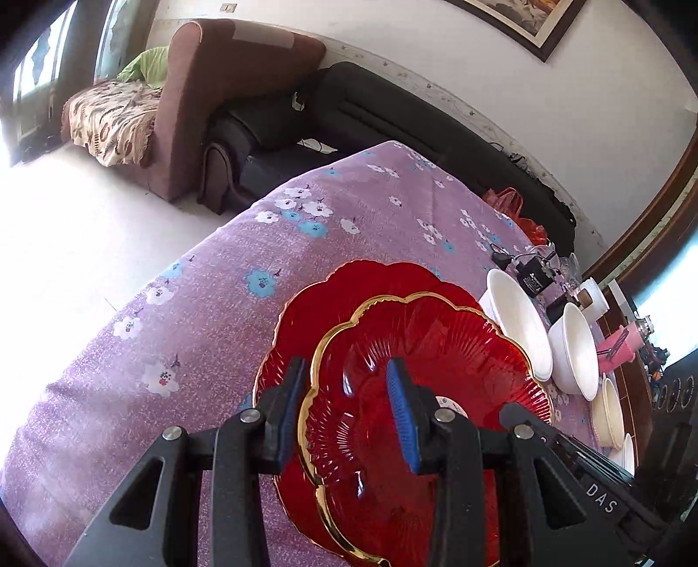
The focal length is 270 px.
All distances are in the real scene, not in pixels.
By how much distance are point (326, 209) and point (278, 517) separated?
247 millimetres

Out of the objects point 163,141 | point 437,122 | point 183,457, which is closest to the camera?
point 183,457

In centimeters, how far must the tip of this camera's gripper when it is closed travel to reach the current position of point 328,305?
3.4

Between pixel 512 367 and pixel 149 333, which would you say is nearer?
pixel 149 333

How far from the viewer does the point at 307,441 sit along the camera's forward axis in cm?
9.0

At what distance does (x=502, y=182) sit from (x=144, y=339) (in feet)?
5.115

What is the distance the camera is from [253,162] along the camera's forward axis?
0.953 metres

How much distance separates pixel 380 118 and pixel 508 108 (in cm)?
80.4

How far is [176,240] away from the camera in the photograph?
3.346 feet

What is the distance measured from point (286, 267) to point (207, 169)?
48.50 inches

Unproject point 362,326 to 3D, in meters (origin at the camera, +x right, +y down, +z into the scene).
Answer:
(0.007, 0.016, 0.133)

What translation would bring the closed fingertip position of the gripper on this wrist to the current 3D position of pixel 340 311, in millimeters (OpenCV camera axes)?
(-4, -25, 19)

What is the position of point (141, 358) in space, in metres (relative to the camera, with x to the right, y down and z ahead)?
(-0.112, 0.035, 0.110)

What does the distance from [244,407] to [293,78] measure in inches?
63.16

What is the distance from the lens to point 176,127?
77.2cm

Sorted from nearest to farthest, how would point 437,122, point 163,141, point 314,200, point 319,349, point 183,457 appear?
point 183,457
point 319,349
point 314,200
point 163,141
point 437,122

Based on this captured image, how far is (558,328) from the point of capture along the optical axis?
0.282m

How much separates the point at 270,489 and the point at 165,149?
50.99 inches

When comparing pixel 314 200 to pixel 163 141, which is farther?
pixel 163 141

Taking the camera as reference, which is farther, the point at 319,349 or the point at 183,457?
the point at 319,349

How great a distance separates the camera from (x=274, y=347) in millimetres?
116

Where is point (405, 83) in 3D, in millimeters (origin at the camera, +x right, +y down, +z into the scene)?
(341, -1251, 1209)

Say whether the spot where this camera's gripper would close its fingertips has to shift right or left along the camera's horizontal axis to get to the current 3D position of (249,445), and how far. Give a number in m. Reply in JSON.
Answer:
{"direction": "left", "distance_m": 0.028}

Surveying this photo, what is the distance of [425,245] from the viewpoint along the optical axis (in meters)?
0.311

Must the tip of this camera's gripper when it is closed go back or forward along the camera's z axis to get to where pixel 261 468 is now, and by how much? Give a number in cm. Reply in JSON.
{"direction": "back", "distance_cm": 6.8}

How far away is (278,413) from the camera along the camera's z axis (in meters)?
0.077

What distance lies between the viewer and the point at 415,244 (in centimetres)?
29.7
